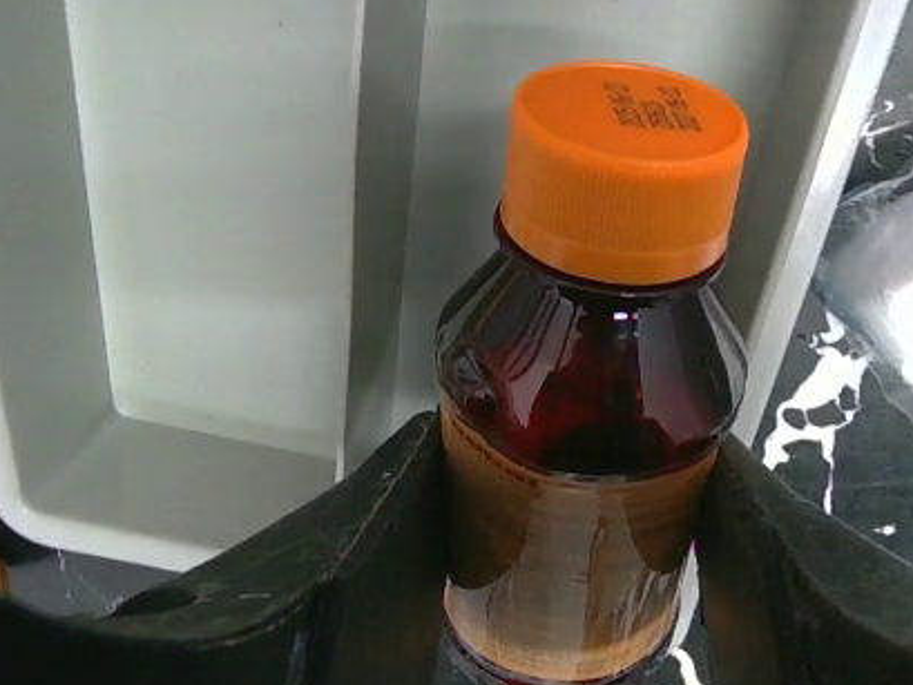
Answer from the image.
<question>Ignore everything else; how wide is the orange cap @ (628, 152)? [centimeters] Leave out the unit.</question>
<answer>2.7</answer>
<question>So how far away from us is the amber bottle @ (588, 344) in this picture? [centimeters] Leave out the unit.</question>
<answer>10.5</answer>
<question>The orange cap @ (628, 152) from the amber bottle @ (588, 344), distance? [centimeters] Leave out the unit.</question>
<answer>2.4</answer>
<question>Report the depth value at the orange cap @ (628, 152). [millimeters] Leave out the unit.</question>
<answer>94</answer>
